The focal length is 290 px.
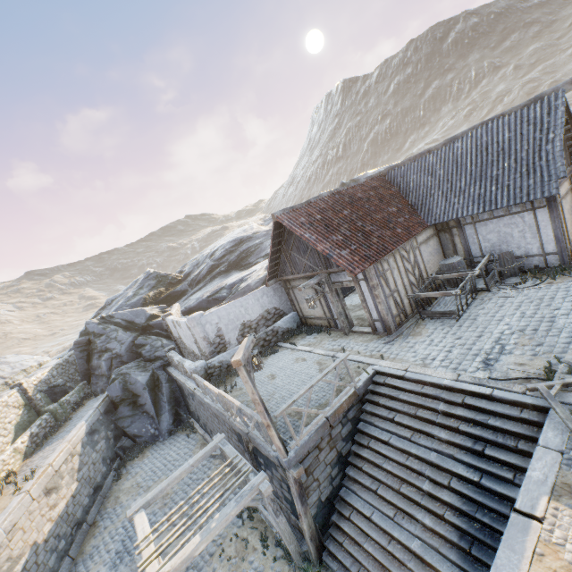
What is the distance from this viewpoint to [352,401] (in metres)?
8.71

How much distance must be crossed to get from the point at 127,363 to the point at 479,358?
1956cm

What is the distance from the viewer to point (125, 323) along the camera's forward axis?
21.0 metres

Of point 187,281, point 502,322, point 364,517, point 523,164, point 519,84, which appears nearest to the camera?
point 364,517

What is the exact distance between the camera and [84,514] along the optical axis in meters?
12.9

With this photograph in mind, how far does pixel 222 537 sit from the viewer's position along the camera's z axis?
969 centimetres

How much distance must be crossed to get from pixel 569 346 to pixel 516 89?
7349 cm

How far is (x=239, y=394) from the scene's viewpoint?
37.7 feet

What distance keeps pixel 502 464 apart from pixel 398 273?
6.83 meters

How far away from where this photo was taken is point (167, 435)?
671 inches

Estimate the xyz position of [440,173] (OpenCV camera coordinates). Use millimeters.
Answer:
(6907, -5025, 12812)

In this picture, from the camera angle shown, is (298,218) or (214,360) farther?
(214,360)

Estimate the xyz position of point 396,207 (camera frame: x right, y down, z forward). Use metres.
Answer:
(5.13, -3.64, 13.30)

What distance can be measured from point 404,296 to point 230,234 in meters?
25.5

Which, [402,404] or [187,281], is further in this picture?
[187,281]

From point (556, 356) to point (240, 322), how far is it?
1171 cm

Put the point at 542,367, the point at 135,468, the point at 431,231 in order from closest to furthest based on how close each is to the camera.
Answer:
the point at 542,367
the point at 431,231
the point at 135,468

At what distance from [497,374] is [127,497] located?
16300 mm

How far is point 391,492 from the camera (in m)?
7.34

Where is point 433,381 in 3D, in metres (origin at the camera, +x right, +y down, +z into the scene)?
(4.03, 2.59, 7.79)

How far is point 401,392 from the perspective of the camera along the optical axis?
27.6 feet

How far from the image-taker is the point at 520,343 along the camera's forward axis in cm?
784
